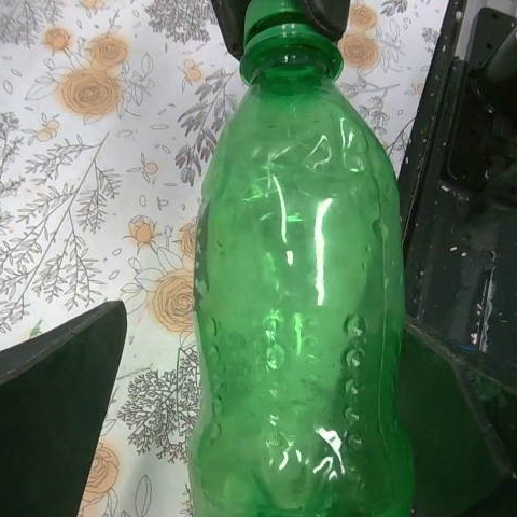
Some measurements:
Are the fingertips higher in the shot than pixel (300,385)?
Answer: yes
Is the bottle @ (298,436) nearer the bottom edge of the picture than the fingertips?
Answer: yes
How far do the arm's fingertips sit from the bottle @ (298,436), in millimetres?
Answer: 62 mm
